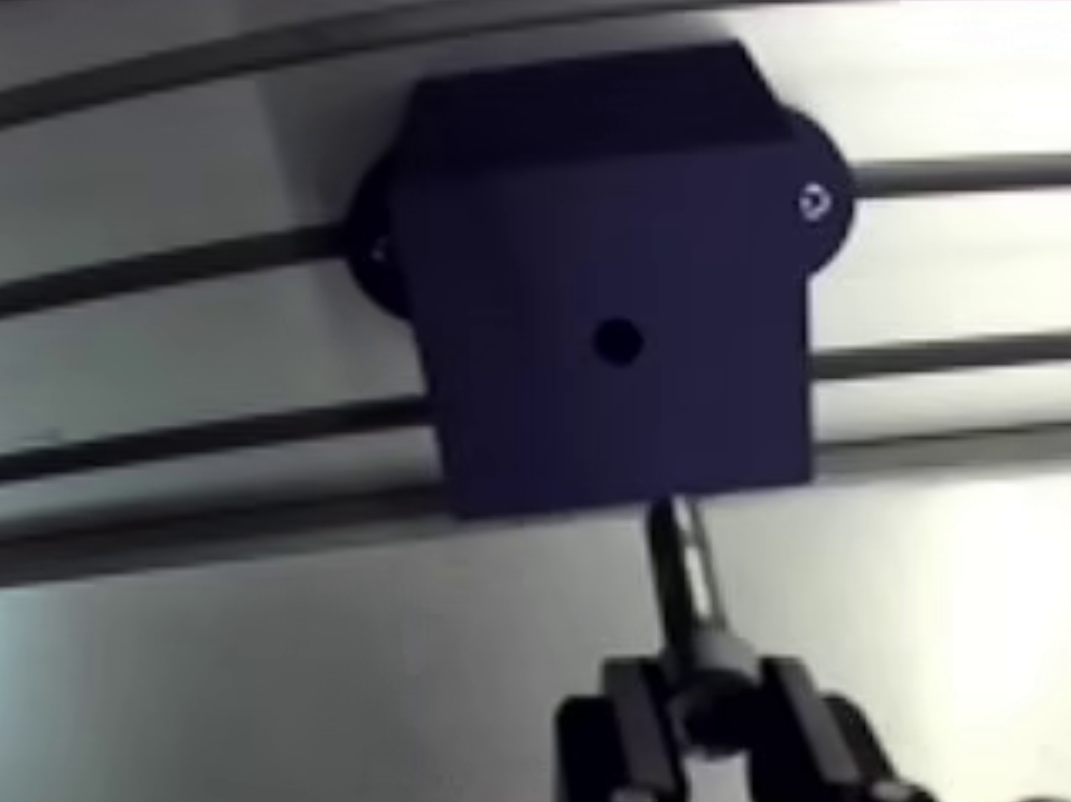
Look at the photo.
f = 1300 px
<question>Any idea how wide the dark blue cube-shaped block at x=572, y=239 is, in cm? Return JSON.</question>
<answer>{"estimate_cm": 10.7}</answer>
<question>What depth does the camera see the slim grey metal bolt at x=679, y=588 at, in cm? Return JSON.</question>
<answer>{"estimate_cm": 18.7}</answer>
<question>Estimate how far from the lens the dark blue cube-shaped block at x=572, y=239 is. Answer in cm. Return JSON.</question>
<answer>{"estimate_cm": 22.6}</answer>
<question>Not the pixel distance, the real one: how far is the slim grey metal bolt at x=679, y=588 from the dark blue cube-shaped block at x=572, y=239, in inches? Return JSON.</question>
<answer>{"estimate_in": 2.9}</answer>
